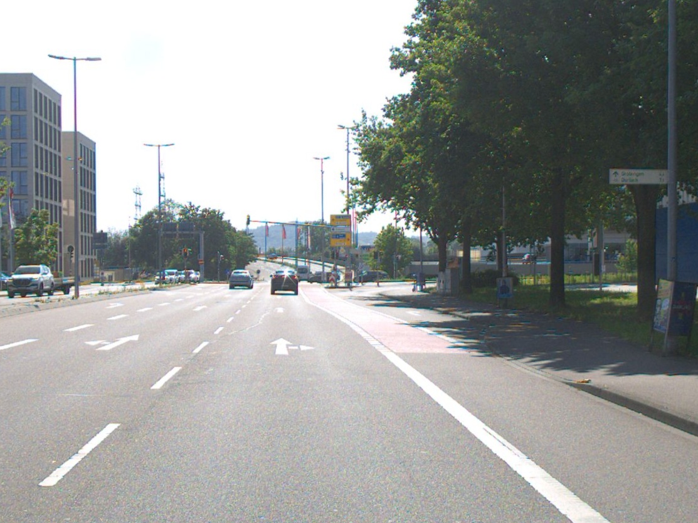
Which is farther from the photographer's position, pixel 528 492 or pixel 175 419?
pixel 175 419

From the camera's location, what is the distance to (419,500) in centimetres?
686

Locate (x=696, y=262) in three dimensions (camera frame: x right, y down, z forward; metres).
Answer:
(20.85, 0.08, 61.11)

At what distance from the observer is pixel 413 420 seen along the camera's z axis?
10521mm

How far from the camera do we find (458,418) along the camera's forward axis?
35.7 ft

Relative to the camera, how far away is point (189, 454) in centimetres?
845

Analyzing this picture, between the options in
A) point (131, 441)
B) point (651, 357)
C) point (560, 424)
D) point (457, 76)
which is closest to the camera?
point (131, 441)

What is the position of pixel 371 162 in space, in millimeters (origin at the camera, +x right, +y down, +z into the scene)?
(1314, -5559, 59492)

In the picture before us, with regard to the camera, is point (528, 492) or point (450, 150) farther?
point (450, 150)

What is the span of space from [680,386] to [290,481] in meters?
7.10

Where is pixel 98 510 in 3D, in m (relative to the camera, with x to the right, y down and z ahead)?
(-1.61, 1.53, 6.48)

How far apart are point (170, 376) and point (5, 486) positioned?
24.9 feet

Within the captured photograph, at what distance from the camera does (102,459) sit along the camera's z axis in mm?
8186

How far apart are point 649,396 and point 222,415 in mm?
4969

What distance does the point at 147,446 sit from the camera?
8.84 meters

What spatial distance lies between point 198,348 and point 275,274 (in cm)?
4819

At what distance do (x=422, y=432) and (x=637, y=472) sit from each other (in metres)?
2.35

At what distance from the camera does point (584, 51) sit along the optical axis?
24.1 metres

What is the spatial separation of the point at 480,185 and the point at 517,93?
45.2ft

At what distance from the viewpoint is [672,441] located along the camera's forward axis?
9.32m

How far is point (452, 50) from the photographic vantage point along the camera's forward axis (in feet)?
89.1

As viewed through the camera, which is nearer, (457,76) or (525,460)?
(525,460)

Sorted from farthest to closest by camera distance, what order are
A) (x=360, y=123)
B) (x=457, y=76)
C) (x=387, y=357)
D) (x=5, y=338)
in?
1. (x=360, y=123)
2. (x=457, y=76)
3. (x=5, y=338)
4. (x=387, y=357)
